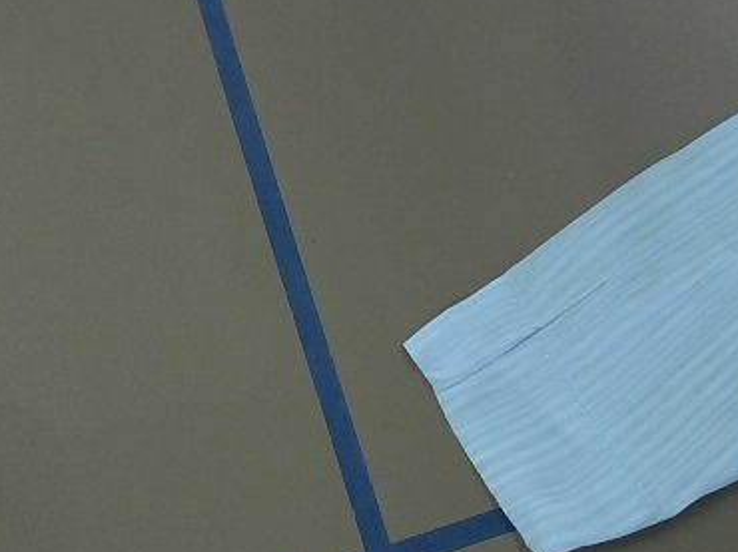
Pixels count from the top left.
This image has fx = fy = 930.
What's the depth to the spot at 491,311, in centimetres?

Approximately 36.3 cm.

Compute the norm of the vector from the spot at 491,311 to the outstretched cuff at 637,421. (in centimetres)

Approximately 7.0 cm.

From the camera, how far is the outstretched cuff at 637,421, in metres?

Approximately 0.346 m.

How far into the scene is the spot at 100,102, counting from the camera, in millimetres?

Approximately 403 mm.

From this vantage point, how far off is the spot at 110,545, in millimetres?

Approximately 359 mm.

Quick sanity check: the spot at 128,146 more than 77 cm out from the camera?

No.

